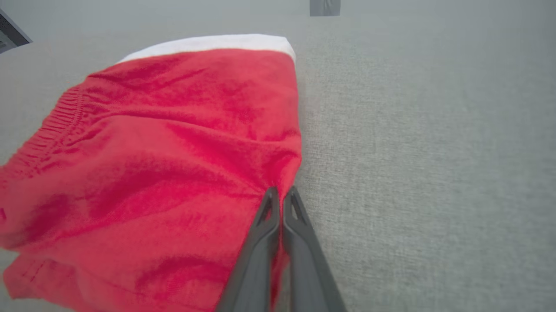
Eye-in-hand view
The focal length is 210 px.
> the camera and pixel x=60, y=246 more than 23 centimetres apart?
No
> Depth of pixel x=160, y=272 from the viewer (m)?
Approx. 0.10 metres
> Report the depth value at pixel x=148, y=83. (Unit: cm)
Approx. 15 centimetres
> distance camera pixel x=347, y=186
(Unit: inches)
Approx. 5 inches
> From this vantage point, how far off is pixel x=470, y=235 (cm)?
Approx. 10 centimetres
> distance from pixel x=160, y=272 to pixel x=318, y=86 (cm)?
Approx. 16 centimetres
